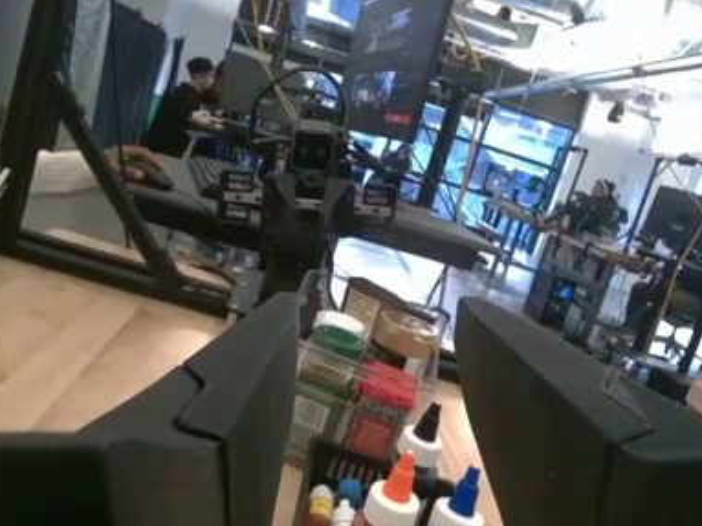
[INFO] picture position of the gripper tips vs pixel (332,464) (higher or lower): higher
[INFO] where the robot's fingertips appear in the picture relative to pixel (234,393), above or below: above
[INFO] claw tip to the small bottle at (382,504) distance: 23.8 centimeters
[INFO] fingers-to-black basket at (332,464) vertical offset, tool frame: down 26.7 centimeters
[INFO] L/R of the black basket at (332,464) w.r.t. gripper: left
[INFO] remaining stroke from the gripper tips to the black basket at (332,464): 24.5 centimeters
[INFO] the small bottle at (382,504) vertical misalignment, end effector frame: down 19.3 centimeters
